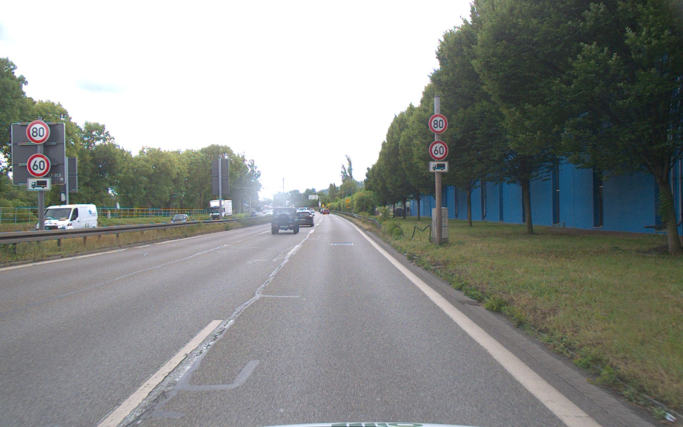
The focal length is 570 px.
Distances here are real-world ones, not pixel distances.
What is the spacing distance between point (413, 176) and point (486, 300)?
45986mm

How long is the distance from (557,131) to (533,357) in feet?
39.1

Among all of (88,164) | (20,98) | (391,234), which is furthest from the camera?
(88,164)

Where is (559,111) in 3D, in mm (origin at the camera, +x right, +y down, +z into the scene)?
(5887, -2615, 15937)

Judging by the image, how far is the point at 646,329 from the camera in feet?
22.5

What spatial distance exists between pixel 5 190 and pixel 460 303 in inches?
2170

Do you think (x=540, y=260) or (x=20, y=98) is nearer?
(x=540, y=260)

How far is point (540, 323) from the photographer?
785 centimetres

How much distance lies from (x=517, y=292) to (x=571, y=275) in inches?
77.2

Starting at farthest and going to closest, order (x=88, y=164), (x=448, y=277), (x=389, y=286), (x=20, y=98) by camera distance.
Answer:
(x=88, y=164)
(x=20, y=98)
(x=448, y=277)
(x=389, y=286)

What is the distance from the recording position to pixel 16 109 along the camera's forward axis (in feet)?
152

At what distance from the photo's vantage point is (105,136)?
70.3m

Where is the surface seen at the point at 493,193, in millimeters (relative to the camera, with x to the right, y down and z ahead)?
(14101, -1499, 55413)

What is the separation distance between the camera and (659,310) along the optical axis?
25.0 ft

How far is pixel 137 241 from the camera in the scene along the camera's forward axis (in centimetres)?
2591

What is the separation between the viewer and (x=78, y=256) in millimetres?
19055

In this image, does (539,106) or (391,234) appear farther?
(391,234)

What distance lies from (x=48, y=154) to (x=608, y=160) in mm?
19586

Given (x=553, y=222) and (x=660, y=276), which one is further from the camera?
(x=553, y=222)

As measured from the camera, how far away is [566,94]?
15215 millimetres

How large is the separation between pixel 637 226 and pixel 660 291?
22093 mm

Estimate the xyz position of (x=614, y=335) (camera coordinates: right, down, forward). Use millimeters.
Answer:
(3098, 1382, 6644)

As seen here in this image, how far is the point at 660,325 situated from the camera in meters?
6.83
